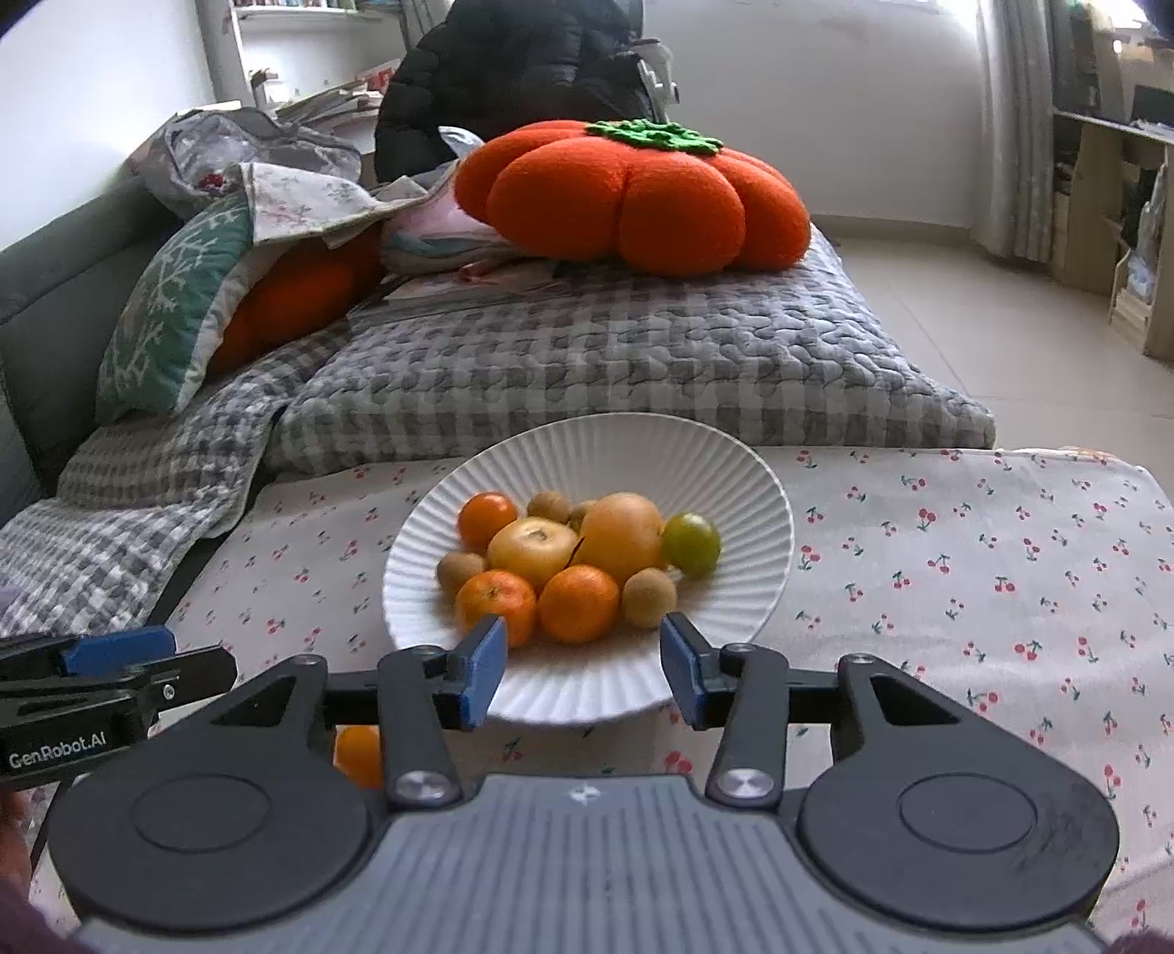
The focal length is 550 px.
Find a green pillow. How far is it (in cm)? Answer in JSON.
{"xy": [181, 306], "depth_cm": 44.1}
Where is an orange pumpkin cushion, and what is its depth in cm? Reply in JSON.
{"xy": [662, 197], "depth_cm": 39.6}
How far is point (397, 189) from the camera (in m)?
0.715
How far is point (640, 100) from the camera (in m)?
0.812
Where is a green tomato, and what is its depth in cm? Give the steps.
Pixel: (690, 541)
Opposite edges: (691, 513), (691, 575)
Size in the image = 575 - 513 = 62 px
Actual size ~ 3.0 cm
Distance from the camera = focal length * actual size / size in the image = 550 * 3.0 / 62 = 26.6 cm
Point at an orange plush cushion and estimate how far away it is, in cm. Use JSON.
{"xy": [315, 282], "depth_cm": 56.5}
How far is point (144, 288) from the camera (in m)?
0.460
